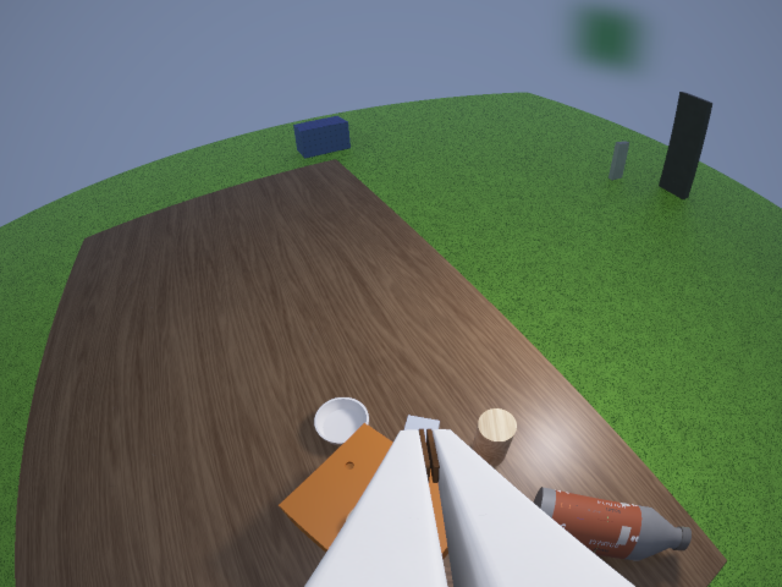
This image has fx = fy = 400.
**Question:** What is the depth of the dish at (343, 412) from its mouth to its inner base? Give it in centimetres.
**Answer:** 1.7 centimetres.

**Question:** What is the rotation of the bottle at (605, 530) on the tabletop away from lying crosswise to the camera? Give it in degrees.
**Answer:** 22°.

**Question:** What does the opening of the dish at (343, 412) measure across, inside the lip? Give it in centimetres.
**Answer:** 6.8 centimetres.

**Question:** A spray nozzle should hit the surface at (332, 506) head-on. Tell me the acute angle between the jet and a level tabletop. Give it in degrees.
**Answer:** 90°.

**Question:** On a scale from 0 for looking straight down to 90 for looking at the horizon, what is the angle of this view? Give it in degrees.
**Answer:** 50°.

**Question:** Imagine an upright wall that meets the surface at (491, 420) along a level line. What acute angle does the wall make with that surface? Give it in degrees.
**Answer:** 90°.

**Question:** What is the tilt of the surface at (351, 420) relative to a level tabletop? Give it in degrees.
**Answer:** 0°.

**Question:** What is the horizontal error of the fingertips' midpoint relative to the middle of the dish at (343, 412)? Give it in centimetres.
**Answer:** 23.8 centimetres.

